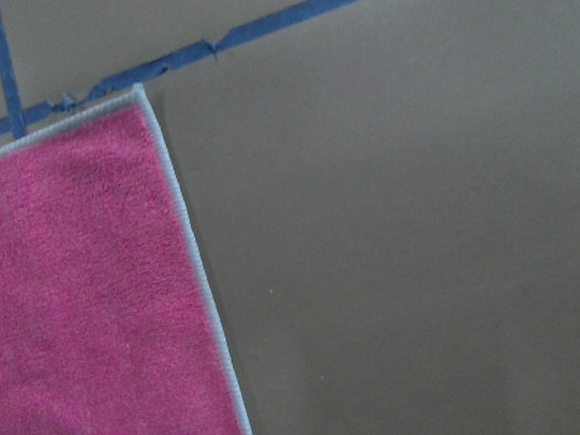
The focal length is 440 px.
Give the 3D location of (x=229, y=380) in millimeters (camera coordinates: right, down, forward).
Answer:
(-32, 86, 230)

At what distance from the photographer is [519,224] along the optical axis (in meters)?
0.21

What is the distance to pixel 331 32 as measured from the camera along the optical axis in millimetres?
228

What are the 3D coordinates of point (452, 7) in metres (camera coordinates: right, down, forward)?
(0.081, -0.104, 0.217)

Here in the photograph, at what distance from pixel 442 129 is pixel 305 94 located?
7.2cm

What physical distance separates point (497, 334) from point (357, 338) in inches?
2.60

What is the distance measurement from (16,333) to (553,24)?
333mm

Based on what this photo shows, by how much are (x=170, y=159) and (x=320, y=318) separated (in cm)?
11.9

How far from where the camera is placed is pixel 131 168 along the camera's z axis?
246 millimetres

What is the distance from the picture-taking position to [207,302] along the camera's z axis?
235 mm

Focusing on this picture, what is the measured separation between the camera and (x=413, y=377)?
0.703 ft

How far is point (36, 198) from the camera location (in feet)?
0.85

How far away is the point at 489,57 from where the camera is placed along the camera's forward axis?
0.21 m

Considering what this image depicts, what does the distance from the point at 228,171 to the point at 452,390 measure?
0.518 ft

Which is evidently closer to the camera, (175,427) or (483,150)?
(483,150)

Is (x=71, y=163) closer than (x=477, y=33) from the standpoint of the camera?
No

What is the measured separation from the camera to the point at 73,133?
0.26 meters

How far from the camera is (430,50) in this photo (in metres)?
0.22

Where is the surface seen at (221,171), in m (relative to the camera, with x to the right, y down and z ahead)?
(-0.037, -0.025, 0.238)

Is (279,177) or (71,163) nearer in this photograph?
(279,177)

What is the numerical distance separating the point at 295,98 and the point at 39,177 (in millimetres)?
159
